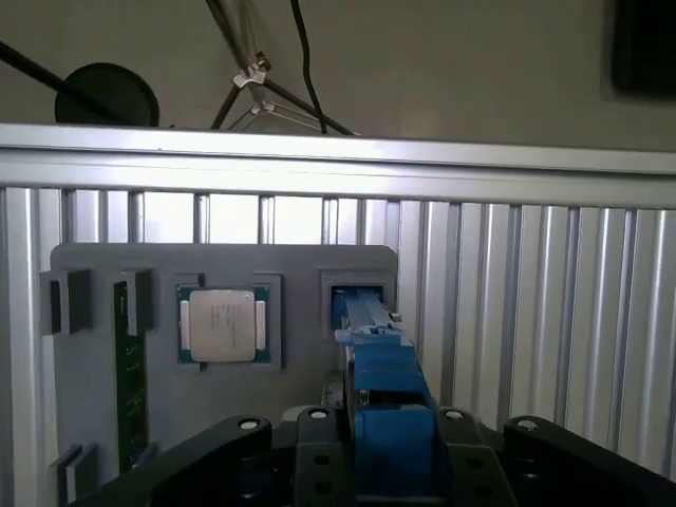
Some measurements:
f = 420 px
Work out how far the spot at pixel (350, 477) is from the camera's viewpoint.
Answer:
Close to 8.3 centimeters.
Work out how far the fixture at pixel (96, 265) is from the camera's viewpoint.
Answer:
Close to 24.2 centimeters.
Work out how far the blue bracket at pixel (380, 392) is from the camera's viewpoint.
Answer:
Close to 12.1 centimeters.
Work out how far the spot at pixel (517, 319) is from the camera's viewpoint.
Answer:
Close to 28.1 centimeters.
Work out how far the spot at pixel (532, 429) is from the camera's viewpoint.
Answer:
Close to 10.6 centimeters.
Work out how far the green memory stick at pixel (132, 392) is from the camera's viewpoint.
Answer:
Close to 24.3 centimeters.
